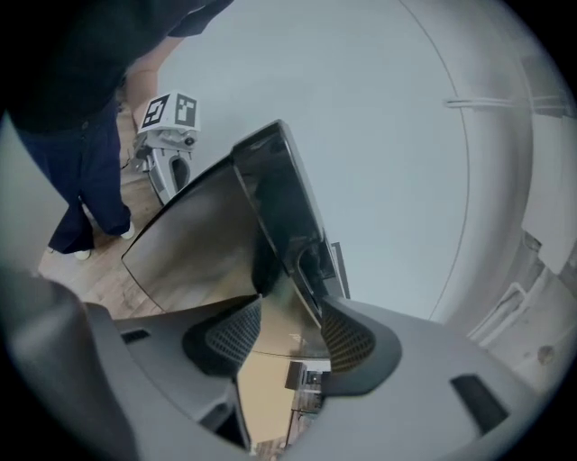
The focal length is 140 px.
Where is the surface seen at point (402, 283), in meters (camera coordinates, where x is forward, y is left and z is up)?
(0.857, -0.882, -0.418)

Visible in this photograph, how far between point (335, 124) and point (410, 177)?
0.460 metres

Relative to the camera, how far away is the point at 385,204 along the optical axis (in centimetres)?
63.4

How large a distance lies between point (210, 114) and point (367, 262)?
4.260 ft

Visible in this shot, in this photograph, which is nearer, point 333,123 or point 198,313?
point 198,313

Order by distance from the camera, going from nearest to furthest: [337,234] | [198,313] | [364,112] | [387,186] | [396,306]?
[198,313] < [364,112] < [387,186] < [337,234] < [396,306]

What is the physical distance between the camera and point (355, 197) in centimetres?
65.0

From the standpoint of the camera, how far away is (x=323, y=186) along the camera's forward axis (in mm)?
656

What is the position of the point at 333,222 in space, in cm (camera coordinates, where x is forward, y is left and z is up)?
(73.6, -23.7, 4.0)

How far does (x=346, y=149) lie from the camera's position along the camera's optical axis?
554 mm

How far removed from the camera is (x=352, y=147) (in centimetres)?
54.3

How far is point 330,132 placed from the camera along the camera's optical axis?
0.532 m

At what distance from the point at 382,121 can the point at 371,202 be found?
0.400m

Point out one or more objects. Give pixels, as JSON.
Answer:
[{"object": "glossy door", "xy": [208, 235]}]

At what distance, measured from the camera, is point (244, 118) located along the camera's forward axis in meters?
0.556

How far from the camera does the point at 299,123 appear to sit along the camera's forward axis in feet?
1.758

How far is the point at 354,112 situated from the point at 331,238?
65.4 cm

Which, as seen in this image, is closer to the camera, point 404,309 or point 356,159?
point 356,159
